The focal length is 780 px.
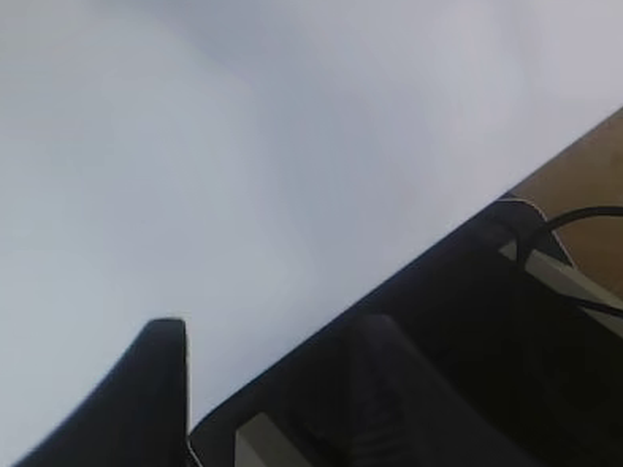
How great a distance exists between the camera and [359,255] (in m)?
0.33

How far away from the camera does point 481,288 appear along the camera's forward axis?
77.8cm

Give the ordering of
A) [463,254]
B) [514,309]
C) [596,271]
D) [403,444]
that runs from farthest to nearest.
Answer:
1. [596,271]
2. [463,254]
3. [514,309]
4. [403,444]

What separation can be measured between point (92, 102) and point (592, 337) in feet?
1.64

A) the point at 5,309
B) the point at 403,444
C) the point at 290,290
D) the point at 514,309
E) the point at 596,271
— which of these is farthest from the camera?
the point at 596,271

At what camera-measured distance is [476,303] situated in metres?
0.76

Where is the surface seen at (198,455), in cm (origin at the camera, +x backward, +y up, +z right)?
(-94.2, -26.1, -13.4)

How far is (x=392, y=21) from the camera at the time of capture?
0.33 m

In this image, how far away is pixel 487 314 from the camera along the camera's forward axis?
73.7cm

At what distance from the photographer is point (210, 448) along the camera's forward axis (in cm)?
94.4

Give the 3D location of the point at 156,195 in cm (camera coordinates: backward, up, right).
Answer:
(-30.9, 1.5, -6.2)

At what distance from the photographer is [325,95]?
32.4cm

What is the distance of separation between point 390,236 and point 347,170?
33 millimetres

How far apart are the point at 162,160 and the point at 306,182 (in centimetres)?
6.0

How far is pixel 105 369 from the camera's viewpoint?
0.30 meters

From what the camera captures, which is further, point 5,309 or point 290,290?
point 290,290

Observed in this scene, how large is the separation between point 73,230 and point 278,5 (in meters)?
0.12

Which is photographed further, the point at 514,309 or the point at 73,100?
the point at 514,309

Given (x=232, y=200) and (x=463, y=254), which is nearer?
(x=232, y=200)

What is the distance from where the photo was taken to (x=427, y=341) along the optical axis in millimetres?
723

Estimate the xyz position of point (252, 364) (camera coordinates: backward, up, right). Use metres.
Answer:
(-0.318, -0.053, -0.024)

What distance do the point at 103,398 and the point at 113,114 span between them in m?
0.23

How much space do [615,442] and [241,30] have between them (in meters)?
0.41
